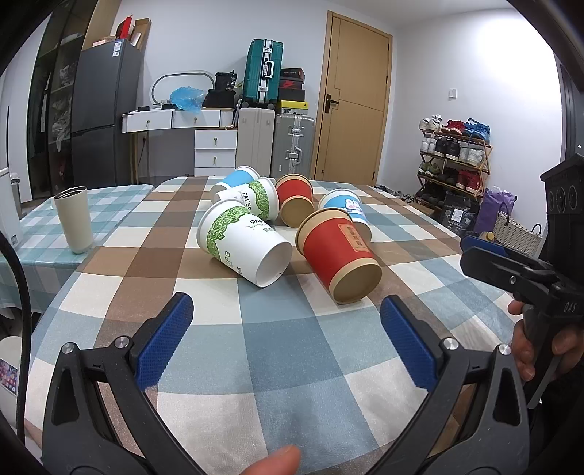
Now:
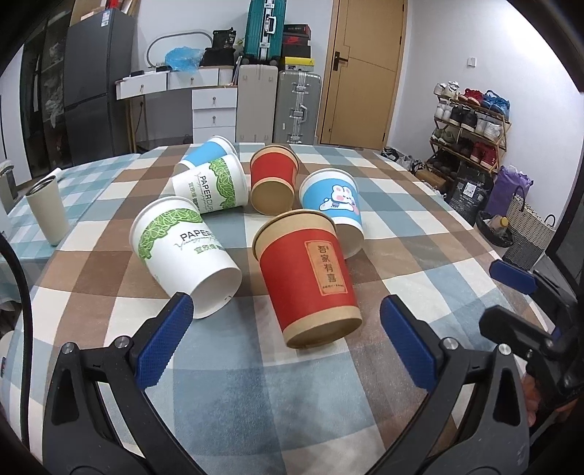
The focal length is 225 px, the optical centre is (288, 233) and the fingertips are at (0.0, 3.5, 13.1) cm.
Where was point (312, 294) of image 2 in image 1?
[348, 251]
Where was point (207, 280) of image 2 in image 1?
[272, 251]
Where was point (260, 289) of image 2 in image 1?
[301, 270]
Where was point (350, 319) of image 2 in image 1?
[375, 267]
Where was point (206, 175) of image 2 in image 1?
[247, 192]
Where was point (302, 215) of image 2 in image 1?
[331, 210]
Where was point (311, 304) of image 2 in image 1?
[348, 257]
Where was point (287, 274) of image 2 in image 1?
[327, 245]
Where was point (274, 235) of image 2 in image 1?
[314, 224]
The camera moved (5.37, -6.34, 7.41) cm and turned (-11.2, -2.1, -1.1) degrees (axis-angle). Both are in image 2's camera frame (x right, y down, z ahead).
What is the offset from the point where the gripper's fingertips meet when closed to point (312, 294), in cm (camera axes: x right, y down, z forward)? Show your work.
In image 1: (348, 251)
Lens distortion: small
Corrected for the turn = (348, 251) rotated by (11.2, 2.1, 1.1) degrees = (357, 208)
Parallax in y = 208 − 294 = -86 px
Pixels from centre = 208 − 233 = -25 px
Depth = (focal length × move down − pixels from centre × move ahead) ÷ parallax = (225 × (-6.34) − (-25) × 7.41) ÷ (-86) = (-1426.5 − (-185.25)) ÷ (-86) = -1241.25 ÷ (-86) = 14.4 cm
Right of the camera = (x − centre x) × depth ÷ focal length = (312 − 288) × 14.4 ÷ 225 = 1.5 cm
Down from the camera = (y − centre y) × depth ÷ focal length = (294 − 233) × 14.4 ÷ 225 = 3.9 cm
From the fingertips = (right, down, depth) − fingertips = (1.5, 3.9, 14.4) − (0.0, 3.5, 13.1) = (1.5, 0.4, 1.3) cm
Would closing now pinch that exact spot? maybe
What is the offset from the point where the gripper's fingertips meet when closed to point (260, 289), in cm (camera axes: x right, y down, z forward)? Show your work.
In image 1: (301, 270)
Lens distortion: small
Corrected for the turn = (301, 270) rotated by (11.2, 2.1, 1.1) degrees = (309, 226)
Parallax in y = 226 − 289 = -63 px
Pixels from centre = 226 − 233 = -7 px
Depth = (focal length × move down − pixels from centre × move ahead) ÷ parallax = (225 × (-6.34) − (-7) × 7.41) ÷ (-63) = (-1426.5 − (-51.87)) ÷ (-63) = -1374.63 ÷ (-63) = 21.8 cm
Right of the camera ≈ -2.7 cm
Down from the camera ≈ 5.7 cm
From the fingertips = (right, down, depth) − fingertips = (-2.7, 5.7, 21.8) − (0.0, 3.5, 13.1) = (-2.7, 2.2, 8.7) cm
Would closing now pinch that exact spot? no
